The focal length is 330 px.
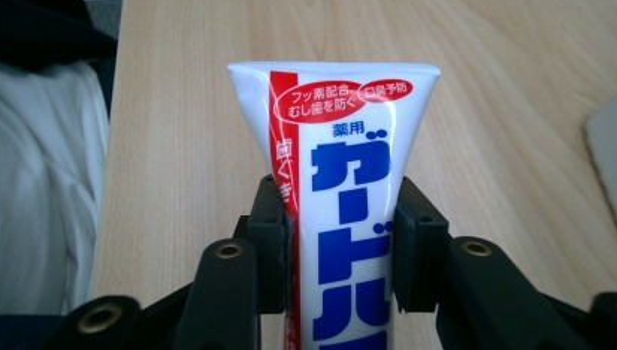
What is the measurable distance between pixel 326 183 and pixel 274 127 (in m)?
0.02

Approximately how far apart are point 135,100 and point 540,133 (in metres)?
0.23

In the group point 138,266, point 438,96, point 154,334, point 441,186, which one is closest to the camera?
point 154,334

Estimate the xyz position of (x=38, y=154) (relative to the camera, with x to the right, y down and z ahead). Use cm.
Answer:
(-16.4, -1.2, 19.4)

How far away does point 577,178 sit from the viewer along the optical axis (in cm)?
17.5

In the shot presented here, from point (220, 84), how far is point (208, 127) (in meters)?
0.03

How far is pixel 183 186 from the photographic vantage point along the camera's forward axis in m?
0.17

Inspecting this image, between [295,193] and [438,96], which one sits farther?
[438,96]

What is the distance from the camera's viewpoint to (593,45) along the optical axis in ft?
0.71

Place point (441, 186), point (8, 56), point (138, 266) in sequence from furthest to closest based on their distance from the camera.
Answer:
point (8, 56)
point (441, 186)
point (138, 266)

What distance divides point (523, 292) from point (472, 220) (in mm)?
116

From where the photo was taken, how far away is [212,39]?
20.7 cm

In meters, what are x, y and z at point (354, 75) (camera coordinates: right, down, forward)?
(0.011, -0.023, 0.074)

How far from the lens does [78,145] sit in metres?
0.22

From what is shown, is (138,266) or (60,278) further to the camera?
(60,278)

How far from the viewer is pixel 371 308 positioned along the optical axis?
0.08 meters

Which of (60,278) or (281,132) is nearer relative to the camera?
(281,132)

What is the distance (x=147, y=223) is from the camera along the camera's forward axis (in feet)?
0.52

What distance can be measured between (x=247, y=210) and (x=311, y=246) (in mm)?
88

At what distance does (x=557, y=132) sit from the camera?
187 mm

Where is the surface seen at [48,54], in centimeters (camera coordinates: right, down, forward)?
(-19.6, -9.1, 24.0)

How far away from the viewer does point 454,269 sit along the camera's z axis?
6.6 centimetres

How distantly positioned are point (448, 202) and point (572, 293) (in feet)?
0.22
